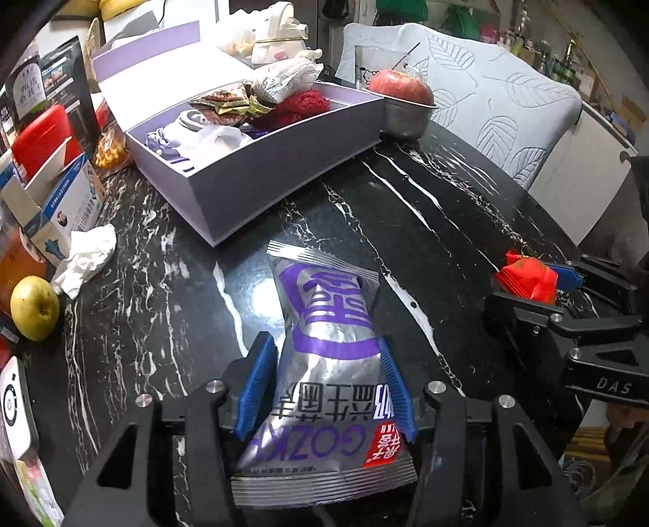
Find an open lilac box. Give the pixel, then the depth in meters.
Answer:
(264,183), 0.166 meters

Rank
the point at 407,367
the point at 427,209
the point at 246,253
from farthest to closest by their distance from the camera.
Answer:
the point at 427,209 → the point at 246,253 → the point at 407,367

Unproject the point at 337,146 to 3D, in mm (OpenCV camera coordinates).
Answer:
(13, -115, 205)

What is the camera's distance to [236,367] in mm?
88

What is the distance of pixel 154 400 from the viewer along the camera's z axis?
0.214 feet

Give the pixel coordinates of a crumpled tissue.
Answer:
(87, 253)

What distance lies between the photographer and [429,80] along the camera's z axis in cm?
38.8

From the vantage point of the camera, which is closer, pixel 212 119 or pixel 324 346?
pixel 324 346

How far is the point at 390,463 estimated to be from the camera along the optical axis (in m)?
0.064

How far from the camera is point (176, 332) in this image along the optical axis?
0.414 ft

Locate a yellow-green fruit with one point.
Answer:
[35,308]

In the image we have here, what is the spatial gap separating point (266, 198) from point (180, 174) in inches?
2.78

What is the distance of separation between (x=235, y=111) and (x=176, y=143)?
0.269 ft

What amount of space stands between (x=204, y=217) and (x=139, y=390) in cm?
11.5

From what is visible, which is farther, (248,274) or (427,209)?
(427,209)

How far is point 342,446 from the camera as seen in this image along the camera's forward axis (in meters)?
0.064

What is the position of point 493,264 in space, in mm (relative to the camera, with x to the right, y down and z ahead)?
(131, -8, 161)

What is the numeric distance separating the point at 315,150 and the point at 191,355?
6.86 inches

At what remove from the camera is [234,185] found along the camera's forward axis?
147 mm

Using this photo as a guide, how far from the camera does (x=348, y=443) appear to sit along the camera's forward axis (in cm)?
6.5
